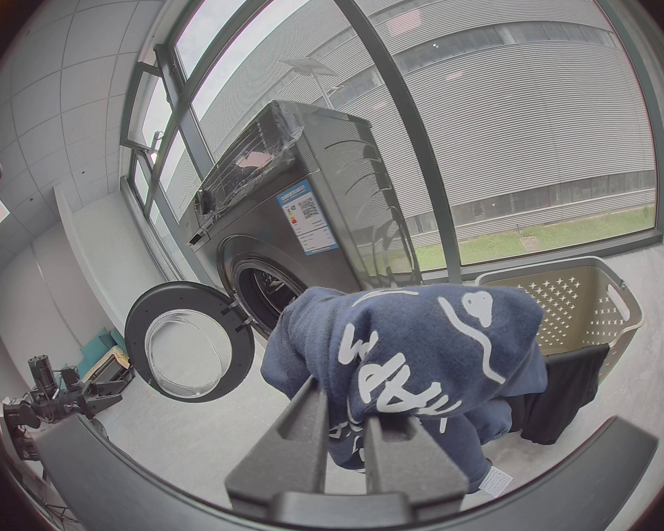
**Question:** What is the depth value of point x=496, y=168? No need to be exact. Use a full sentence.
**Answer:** Point x=496, y=168 lies at roughly 649 mm from the camera.

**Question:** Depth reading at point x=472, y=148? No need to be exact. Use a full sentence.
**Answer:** The camera's distance to point x=472, y=148 comes out to 659 mm.

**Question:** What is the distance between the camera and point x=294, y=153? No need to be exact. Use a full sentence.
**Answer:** The camera depth at point x=294, y=153 is 238 mm.

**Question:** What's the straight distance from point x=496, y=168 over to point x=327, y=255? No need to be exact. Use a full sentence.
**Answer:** Measured in 3D, the distance from point x=496, y=168 to point x=327, y=255 is 919 mm.

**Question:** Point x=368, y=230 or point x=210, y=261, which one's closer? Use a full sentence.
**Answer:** Out of point x=210, y=261 and point x=368, y=230, closest to the camera is point x=368, y=230.

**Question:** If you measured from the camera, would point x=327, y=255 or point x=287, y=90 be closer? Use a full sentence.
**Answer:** Out of point x=327, y=255 and point x=287, y=90, closest to the camera is point x=327, y=255.

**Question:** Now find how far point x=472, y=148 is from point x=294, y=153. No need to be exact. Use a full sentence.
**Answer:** The real-world distance between point x=294, y=153 and point x=472, y=148 is approximately 876 mm.

